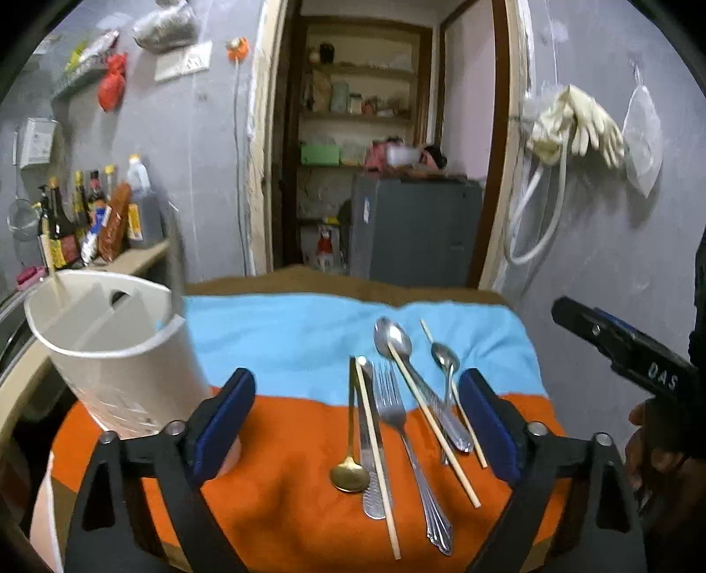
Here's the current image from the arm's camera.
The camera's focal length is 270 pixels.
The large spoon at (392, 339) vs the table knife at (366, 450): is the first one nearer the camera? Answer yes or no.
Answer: No
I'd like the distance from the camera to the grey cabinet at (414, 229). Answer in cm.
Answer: Approximately 108.2 cm
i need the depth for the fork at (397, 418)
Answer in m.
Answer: Approximately 0.220 m
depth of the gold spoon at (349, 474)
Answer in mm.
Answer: Approximately 167 mm
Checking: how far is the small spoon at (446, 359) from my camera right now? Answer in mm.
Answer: Approximately 264 mm
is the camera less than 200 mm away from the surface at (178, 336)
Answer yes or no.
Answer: Yes
